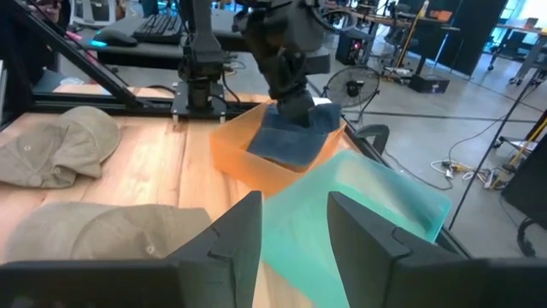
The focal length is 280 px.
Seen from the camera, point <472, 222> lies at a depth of seventy-one inches.
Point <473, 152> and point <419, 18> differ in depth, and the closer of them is point <473, 152>.
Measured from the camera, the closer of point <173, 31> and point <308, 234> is point <308, 234>.
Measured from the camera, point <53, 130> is eighteen inches away.
